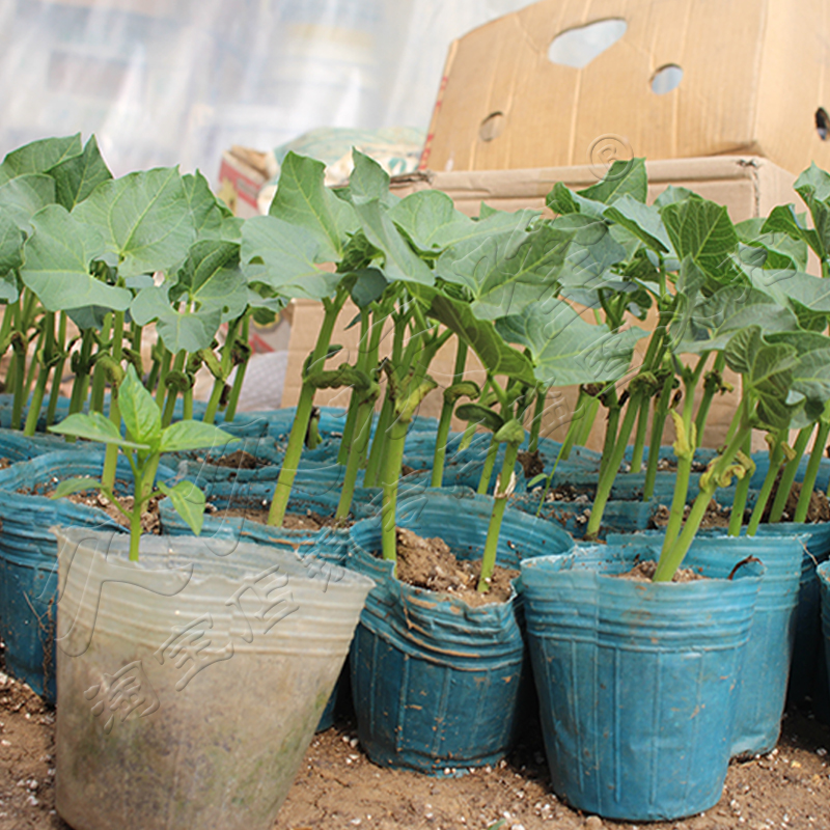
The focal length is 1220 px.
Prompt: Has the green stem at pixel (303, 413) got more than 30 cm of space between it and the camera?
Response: Yes.

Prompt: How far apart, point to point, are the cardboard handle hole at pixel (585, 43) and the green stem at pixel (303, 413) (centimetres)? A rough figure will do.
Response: Approximately 65 cm.

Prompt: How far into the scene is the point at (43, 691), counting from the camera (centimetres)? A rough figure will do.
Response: Approximately 62 cm.

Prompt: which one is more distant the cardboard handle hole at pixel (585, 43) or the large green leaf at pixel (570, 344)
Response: The cardboard handle hole.

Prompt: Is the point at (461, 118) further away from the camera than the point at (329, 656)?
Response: Yes.

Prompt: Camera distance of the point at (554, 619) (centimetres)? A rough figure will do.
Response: Approximately 57 cm.

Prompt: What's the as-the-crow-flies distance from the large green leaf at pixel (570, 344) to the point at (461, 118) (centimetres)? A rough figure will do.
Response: Approximately 56 cm.

